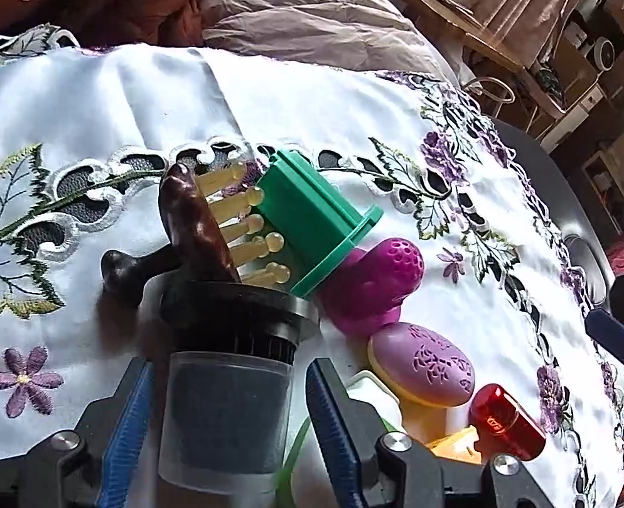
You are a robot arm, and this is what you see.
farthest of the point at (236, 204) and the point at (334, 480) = point at (236, 204)
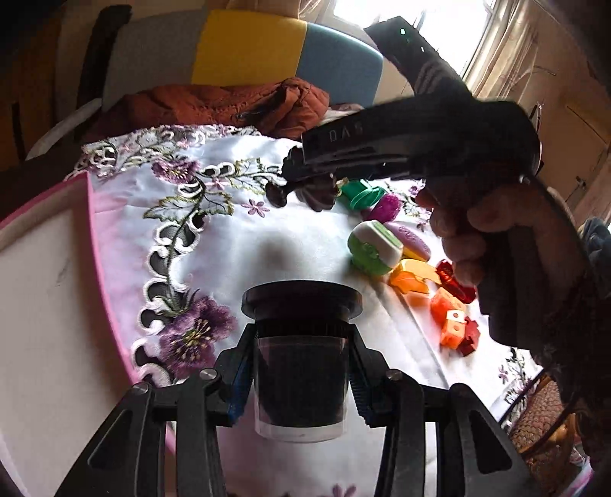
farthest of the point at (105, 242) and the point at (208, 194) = point at (208, 194)
